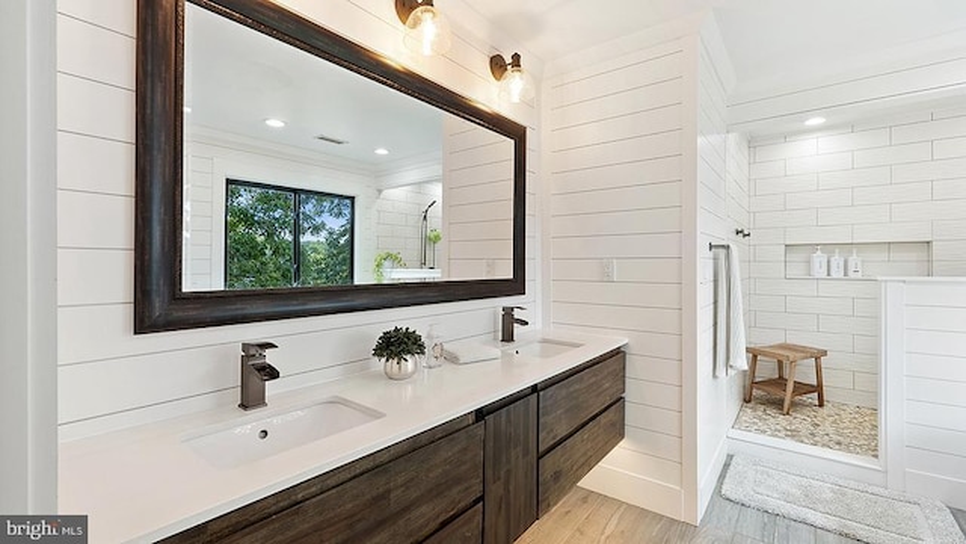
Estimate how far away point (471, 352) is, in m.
1.900
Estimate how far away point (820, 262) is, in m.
3.781
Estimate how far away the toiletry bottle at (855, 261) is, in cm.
363.3
